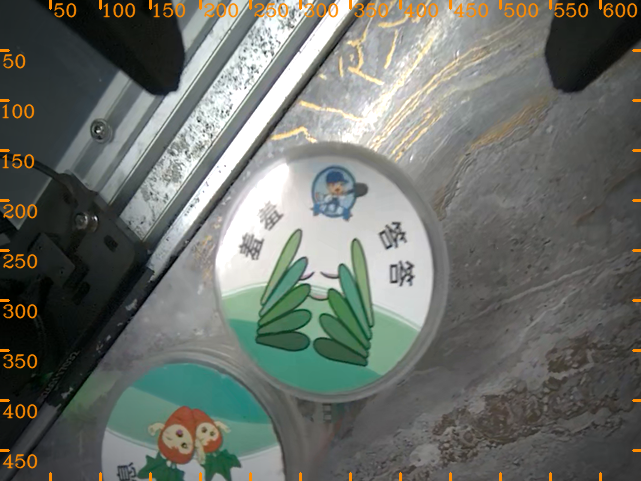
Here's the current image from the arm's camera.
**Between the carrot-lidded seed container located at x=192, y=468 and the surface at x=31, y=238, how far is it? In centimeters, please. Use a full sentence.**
Between the surface at x=31, y=238 and the carrot-lidded seed container located at x=192, y=468, the distance is 18.3 centimeters.

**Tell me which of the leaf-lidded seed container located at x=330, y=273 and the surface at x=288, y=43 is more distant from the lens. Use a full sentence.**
Of the leaf-lidded seed container located at x=330, y=273 and the surface at x=288, y=43, the one sitting further away is the surface at x=288, y=43.

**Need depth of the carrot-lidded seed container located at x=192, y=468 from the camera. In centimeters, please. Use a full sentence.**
In camera coordinates, the carrot-lidded seed container located at x=192, y=468 has a depth of 14.6 centimeters.

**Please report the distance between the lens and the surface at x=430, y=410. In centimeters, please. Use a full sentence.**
Seen from the camera, the surface at x=430, y=410 lies at a depth of 20.5 centimeters.

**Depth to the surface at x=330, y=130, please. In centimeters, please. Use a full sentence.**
The depth of the surface at x=330, y=130 is 22.9 centimeters.

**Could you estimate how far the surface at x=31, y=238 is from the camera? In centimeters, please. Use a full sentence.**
In this image, the depth of the surface at x=31, y=238 is roughly 26.0 centimeters.

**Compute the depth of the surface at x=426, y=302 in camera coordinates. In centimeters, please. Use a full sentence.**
The surface at x=426, y=302 has a depth from the camera of 12.7 centimeters.

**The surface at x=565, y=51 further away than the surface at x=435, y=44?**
no

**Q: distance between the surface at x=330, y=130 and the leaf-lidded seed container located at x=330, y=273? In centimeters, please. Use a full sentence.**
The distance separating the surface at x=330, y=130 and the leaf-lidded seed container located at x=330, y=273 is roughly 11.3 centimeters.

